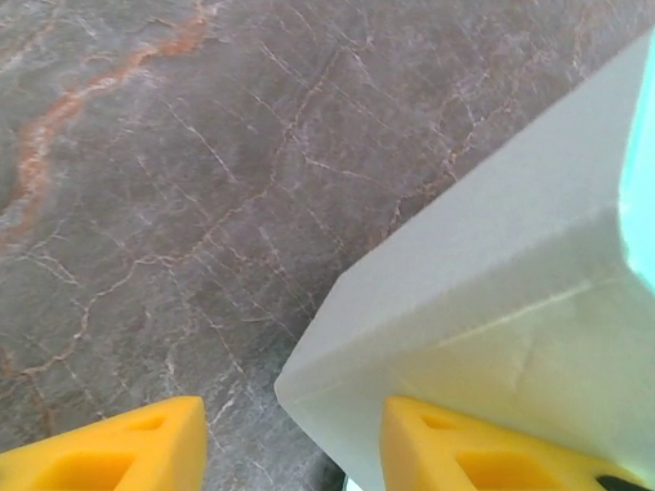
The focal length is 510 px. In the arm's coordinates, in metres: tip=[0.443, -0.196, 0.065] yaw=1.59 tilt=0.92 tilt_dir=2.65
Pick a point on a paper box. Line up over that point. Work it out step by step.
Paper box: pixel (499, 308)
Spot straight below the gripper: (192, 412)
Error right in the picture ≈ 0.006 m
Error up in the picture ≈ 0.015 m
Picture right, in the arm's axes = (cos(yaw), sin(yaw)) = (cos(1.59), sin(1.59)) = (-0.019, 1.000)
Picture up, in the arm's axes = (-sin(yaw), cos(yaw)) = (-1.000, -0.019)
Move = error right × picture right + error up × picture up = 0.006 × (-0.019, 1.000) + 0.015 × (-1.000, -0.019) = (-0.015, 0.006) m
New position = tip + move = (0.443, -0.196) + (-0.015, 0.006) = (0.428, -0.190) m
Distance to move = √((-0.015)² + 0.006²) = 0.016 m
Lined up already (within 0.02 m)? 0.016 < 0.02, so yes
